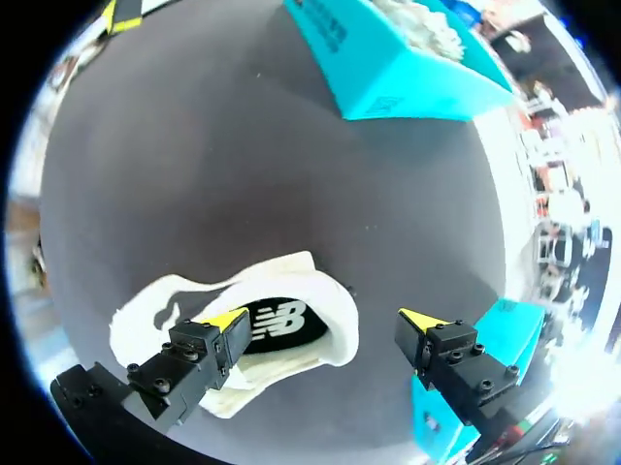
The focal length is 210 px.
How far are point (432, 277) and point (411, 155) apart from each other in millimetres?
181

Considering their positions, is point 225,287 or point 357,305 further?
point 357,305

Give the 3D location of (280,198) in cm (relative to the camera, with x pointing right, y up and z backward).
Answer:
(-4.6, 4.3, -21.2)

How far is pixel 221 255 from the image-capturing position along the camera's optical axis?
0.196 metres

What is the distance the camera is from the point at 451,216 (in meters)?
0.278

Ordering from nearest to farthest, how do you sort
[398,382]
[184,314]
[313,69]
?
[184,314]
[313,69]
[398,382]

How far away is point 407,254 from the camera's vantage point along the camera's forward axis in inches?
10.04

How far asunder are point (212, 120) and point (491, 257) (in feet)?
1.732

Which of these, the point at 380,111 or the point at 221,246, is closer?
the point at 221,246

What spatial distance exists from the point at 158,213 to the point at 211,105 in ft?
0.478

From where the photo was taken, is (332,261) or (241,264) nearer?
(241,264)

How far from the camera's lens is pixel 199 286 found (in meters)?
0.187

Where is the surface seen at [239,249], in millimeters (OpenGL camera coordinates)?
(-89, -12, -202)

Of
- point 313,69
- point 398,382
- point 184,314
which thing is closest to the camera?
point 184,314

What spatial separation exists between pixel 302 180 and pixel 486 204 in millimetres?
360

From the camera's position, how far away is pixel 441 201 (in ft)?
0.892

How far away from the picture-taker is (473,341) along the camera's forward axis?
63 mm

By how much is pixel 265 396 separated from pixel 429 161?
0.415 m

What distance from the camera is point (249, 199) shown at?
20.3cm

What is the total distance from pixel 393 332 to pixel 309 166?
246 mm

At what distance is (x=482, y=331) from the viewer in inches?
11.05

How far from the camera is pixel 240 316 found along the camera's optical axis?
0.317 feet

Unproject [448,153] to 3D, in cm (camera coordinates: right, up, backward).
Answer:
(21.0, 14.4, -27.8)
